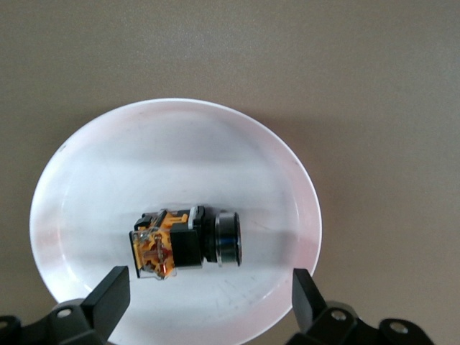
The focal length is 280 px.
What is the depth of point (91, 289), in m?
0.19
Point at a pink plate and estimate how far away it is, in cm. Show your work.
Position in the image: (144, 165)
Endpoints: (29, 221), (321, 221)
Size in pixels = 321 - 29 = 292 px
True size ≈ 18.2 cm
Distance from the camera = focal length * true size / size in pixels = 280 * 18.2 / 292 = 17.5 cm
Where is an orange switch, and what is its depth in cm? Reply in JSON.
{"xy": [183, 241], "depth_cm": 16.8}
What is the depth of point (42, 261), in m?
0.17
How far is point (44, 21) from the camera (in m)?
0.15
